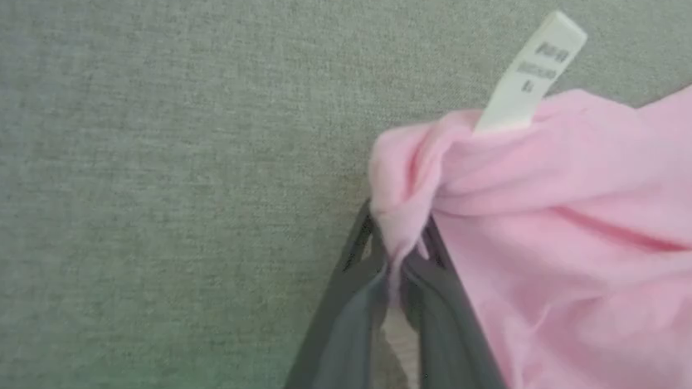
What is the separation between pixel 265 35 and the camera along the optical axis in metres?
0.145

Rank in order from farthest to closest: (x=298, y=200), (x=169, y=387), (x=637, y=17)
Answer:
(x=637, y=17) → (x=298, y=200) → (x=169, y=387)

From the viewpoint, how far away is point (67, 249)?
110mm

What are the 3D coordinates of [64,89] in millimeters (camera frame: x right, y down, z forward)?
(-82, -31, 121)

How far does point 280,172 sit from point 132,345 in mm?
61

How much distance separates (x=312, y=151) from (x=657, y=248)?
15.7 centimetres

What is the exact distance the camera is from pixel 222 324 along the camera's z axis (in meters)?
0.115

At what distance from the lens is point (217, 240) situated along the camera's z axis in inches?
4.73

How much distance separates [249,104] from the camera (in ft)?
0.443

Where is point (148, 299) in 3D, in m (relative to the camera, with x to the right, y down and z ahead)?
(-0.052, 0.028, 0.112)

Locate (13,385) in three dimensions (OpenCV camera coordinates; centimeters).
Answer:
(-7.8, 4.5, 10.0)

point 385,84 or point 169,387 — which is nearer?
point 169,387

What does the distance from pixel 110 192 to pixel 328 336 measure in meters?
0.082

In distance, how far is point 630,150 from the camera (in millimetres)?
173

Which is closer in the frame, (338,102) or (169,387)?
(169,387)

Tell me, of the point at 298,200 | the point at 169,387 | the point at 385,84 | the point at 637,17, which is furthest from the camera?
the point at 637,17

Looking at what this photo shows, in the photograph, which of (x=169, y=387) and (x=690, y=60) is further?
(x=690, y=60)

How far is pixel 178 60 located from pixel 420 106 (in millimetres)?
85

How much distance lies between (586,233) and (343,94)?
0.111 m

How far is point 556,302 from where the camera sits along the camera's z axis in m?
0.142

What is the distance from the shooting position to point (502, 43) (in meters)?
0.178

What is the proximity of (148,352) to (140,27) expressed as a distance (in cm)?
9.9

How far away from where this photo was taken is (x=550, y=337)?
0.140 metres
